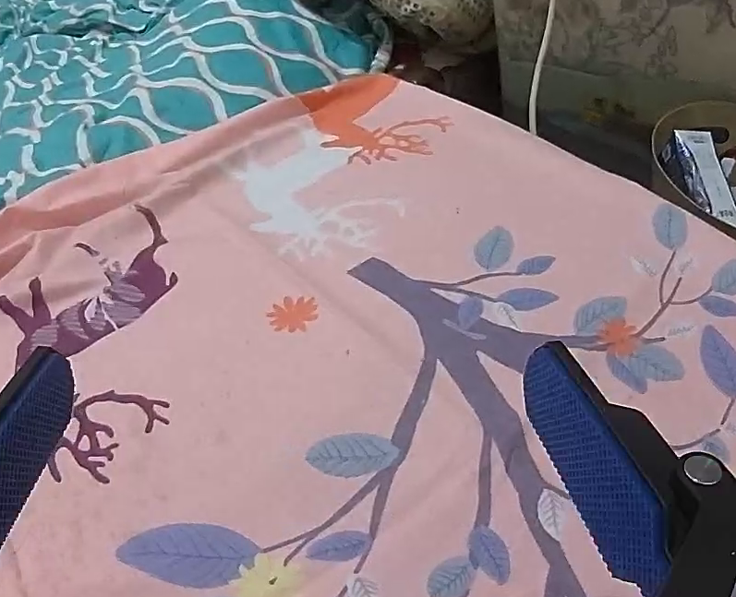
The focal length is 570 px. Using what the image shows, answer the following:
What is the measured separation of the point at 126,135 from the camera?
560mm

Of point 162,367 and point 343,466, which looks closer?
point 343,466

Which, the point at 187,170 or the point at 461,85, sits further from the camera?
the point at 461,85

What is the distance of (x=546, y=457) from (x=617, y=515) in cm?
20.5

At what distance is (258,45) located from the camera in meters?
0.680

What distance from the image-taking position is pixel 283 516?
267 mm

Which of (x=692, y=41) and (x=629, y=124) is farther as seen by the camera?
(x=629, y=124)

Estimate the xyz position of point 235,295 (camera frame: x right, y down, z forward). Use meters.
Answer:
(-0.091, -0.001, 0.384)

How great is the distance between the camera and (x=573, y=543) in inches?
9.48

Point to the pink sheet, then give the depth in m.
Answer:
(318, 317), 0.362 m

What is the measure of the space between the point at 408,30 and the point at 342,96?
25.5cm

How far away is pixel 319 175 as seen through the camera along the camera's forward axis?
19.17 inches

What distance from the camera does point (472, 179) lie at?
448 millimetres

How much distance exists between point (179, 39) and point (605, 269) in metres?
0.666

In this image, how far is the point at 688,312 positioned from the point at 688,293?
0.052 ft

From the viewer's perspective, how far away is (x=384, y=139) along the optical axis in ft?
1.697

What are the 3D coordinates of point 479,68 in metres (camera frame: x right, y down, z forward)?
(0.162, -0.314, 0.735)

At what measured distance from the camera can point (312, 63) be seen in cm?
68.9
